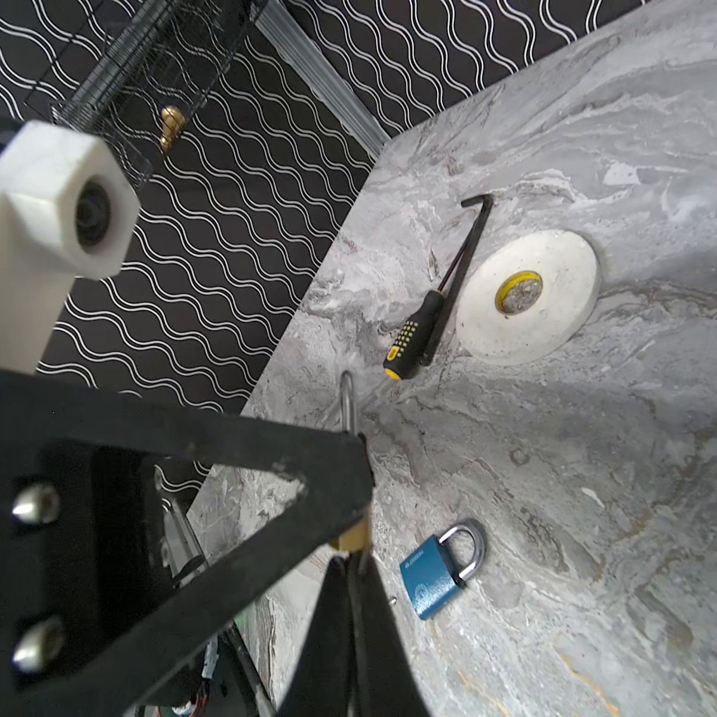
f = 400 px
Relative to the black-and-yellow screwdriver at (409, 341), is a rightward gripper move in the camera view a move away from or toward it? Toward
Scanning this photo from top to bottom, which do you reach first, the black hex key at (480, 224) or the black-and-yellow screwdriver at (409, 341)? The black hex key
